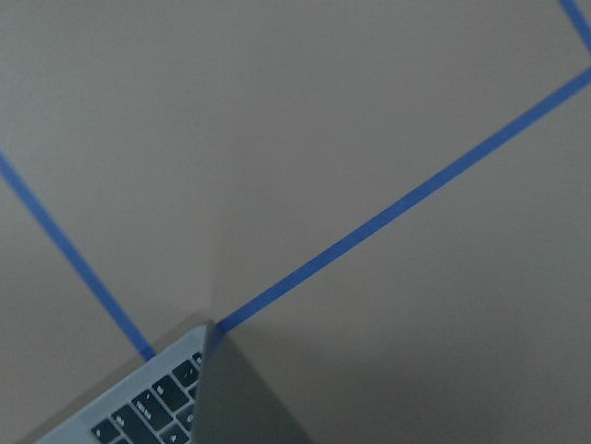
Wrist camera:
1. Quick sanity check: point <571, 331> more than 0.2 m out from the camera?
Yes
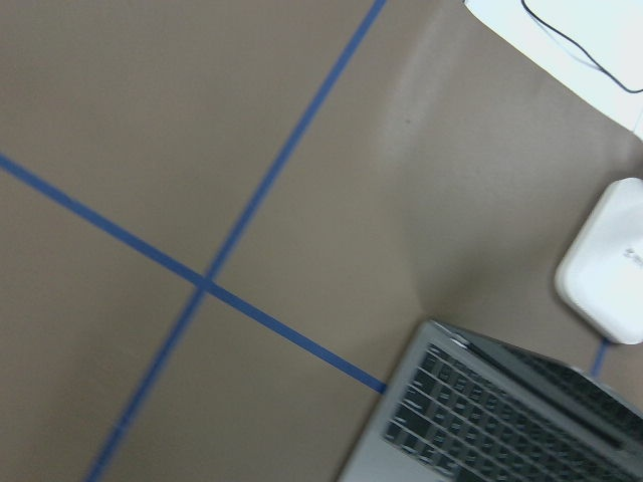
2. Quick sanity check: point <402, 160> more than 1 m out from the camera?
No
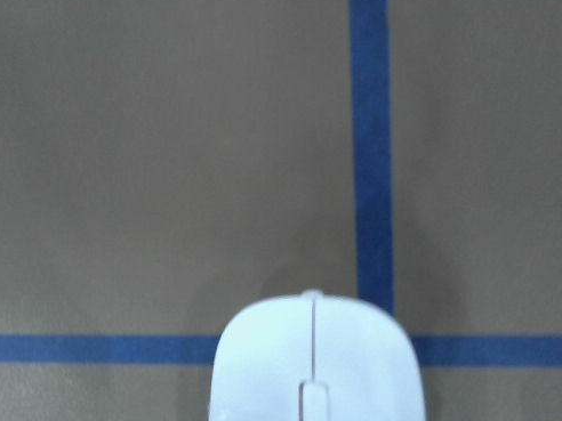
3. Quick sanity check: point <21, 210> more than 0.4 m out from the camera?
No
